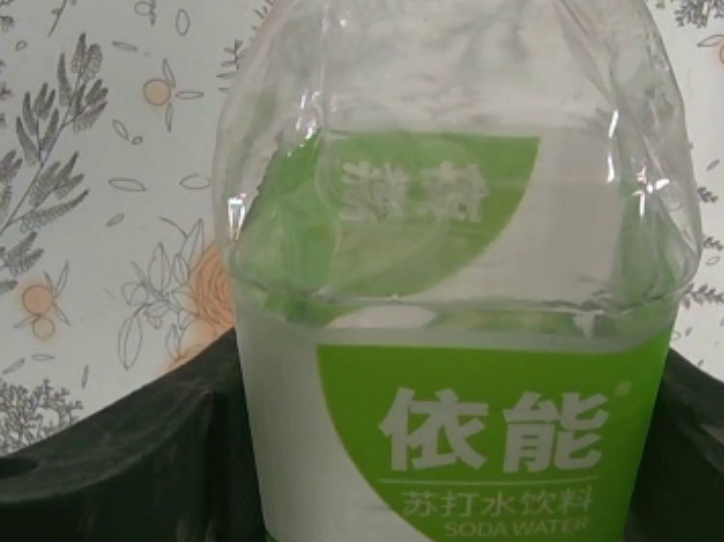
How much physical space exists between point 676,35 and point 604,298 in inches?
8.28

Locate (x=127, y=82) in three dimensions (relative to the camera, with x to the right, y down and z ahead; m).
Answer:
(-0.081, -0.066, 0.283)

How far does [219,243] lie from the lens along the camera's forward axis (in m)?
0.294

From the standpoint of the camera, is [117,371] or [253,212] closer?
[253,212]

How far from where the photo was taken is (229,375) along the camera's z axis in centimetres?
11.0

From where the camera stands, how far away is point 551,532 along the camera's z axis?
3.93 inches

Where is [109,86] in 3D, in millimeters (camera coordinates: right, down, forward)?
(-87, -65, 283)

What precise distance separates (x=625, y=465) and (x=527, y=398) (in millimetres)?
19

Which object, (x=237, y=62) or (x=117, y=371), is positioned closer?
(x=237, y=62)

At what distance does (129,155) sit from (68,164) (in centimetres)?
2.2

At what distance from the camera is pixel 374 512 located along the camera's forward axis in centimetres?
10.0

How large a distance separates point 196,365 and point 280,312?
1.13 inches

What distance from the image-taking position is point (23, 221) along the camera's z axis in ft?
0.981

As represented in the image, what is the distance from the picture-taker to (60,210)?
297mm

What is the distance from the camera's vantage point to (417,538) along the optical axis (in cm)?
10.1

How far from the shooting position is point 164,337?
30.6cm

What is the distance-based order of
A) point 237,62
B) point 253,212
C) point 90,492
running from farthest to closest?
point 237,62 > point 253,212 > point 90,492

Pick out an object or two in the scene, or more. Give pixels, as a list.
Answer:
- green bottle (449, 137)
